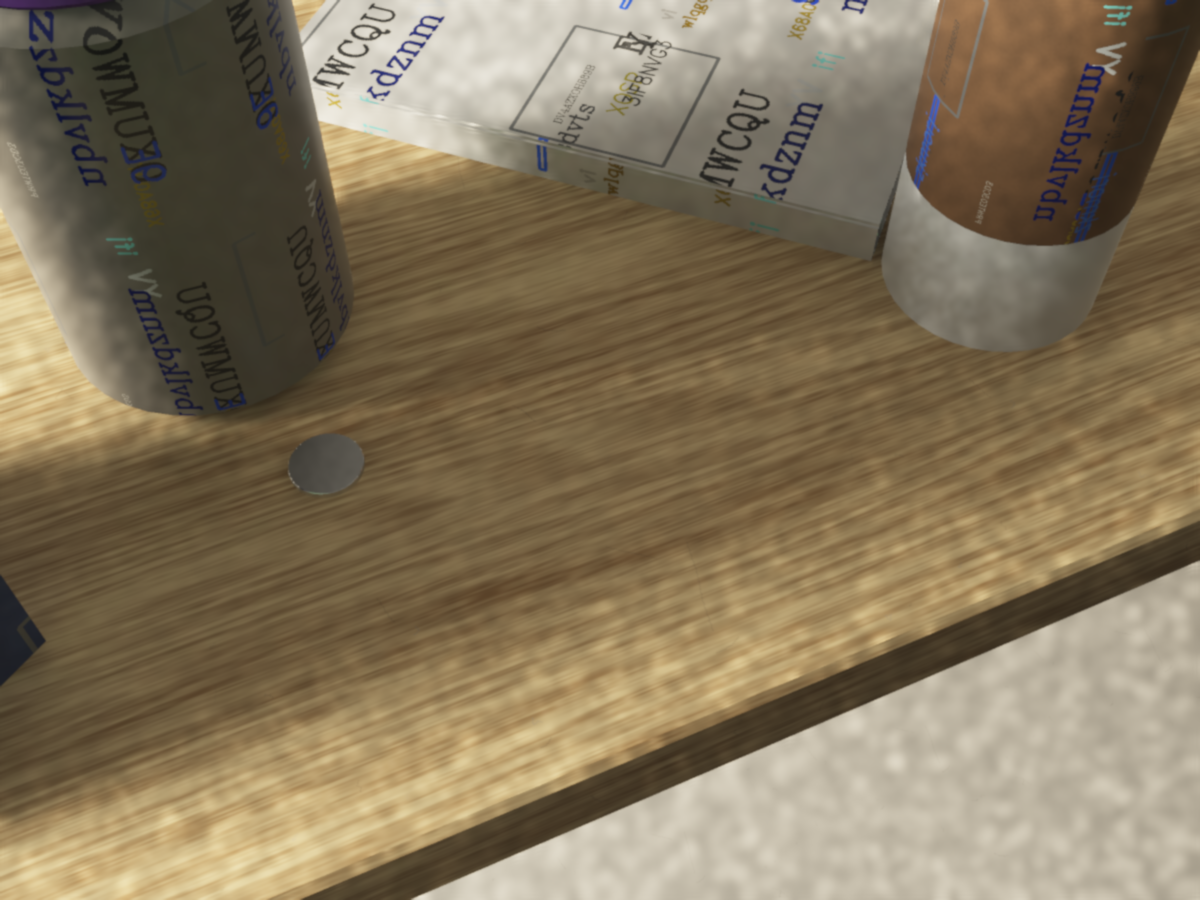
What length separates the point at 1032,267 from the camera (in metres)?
0.34

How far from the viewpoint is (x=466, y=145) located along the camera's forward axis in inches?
16.19

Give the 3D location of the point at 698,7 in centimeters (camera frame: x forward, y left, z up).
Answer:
(43.8, -3.2, 14.4)

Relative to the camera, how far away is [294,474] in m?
0.34

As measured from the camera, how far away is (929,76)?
32.8 cm

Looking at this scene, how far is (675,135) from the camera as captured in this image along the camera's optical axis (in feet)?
1.31

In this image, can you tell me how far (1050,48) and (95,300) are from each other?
0.730 ft

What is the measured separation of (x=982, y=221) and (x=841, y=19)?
130mm

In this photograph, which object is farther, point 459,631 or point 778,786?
point 778,786

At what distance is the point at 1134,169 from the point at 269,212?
20.4cm

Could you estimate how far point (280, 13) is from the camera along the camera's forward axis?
0.953ft

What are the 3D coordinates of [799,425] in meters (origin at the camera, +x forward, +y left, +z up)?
(0.352, -0.052, 0.006)

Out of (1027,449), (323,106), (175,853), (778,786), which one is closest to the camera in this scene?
(175,853)

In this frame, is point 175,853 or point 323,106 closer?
point 175,853

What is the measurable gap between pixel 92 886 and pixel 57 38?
17.1 centimetres

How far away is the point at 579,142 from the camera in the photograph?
39.9 centimetres

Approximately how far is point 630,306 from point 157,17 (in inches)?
6.14

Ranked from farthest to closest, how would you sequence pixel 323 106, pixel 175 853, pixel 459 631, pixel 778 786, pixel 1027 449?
pixel 778 786 > pixel 323 106 > pixel 1027 449 > pixel 459 631 > pixel 175 853

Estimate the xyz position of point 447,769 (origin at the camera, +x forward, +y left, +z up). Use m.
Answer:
(0.296, 0.033, -0.070)

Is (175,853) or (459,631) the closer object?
(175,853)

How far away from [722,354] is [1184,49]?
0.439 ft

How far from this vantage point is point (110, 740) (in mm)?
300

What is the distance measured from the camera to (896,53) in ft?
1.39
